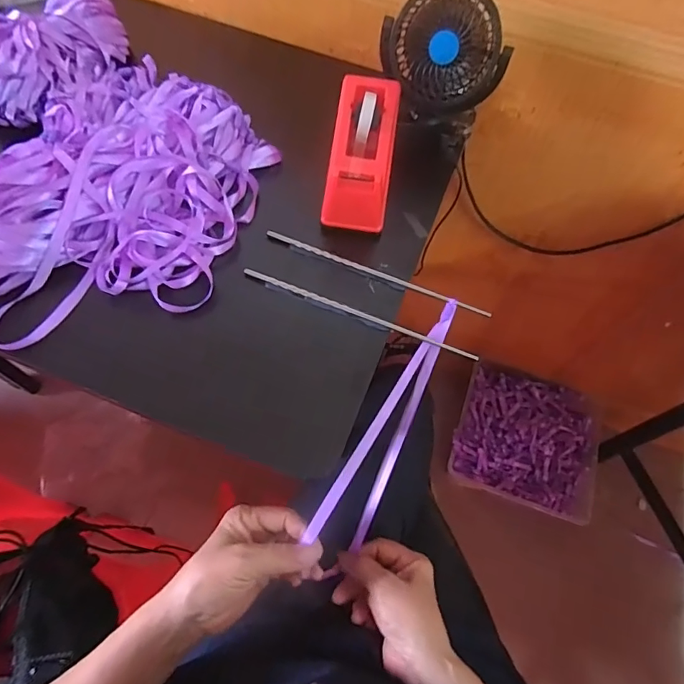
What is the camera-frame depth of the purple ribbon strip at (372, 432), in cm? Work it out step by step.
Edge pixels: (454, 300), (311, 544)
Real size across the line of sight ≈ 25.5 cm
Apparent size = √((454 − 311)² + (544 − 300)²) = 283 px
Focal length ≈ 470 px
Depth = focal length × real size ÷ apparent size = 470 × 25.5 ÷ 283 = 42.3 cm
